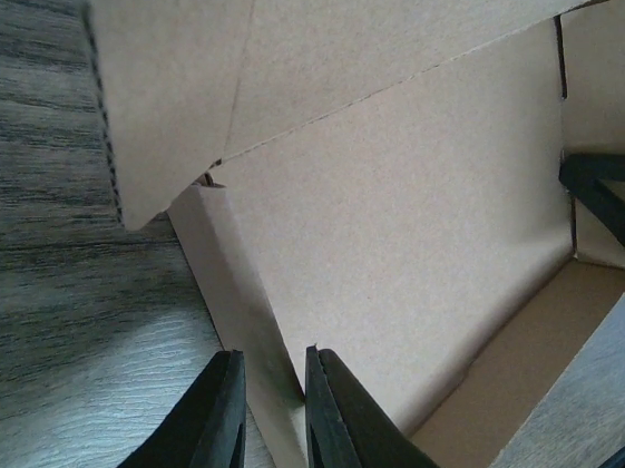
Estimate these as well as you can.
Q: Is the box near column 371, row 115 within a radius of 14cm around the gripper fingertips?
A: Yes
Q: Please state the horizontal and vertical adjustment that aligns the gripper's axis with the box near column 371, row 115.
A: 3.0cm to the right; 4.3cm up
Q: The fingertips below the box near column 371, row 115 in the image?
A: Yes
